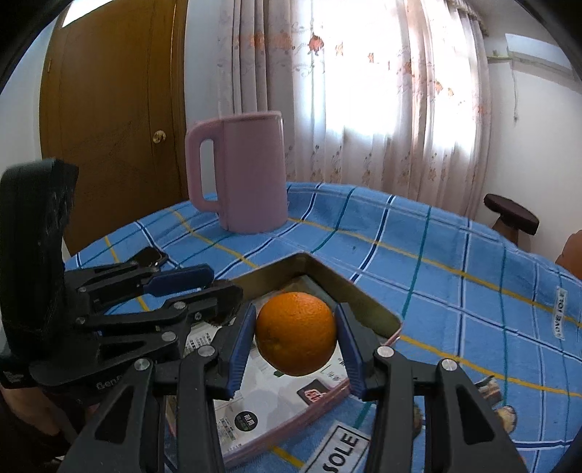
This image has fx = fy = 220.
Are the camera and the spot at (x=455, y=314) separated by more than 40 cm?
No

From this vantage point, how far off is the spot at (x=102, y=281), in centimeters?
Close to 11.2 cm.

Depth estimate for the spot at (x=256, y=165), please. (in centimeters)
Maybe 34.6 cm.

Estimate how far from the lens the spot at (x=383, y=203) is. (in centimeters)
Depth: 37.4 cm.

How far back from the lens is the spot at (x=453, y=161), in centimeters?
Looks like 142.9 cm.

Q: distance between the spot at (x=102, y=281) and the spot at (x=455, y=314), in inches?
approx 14.0 in

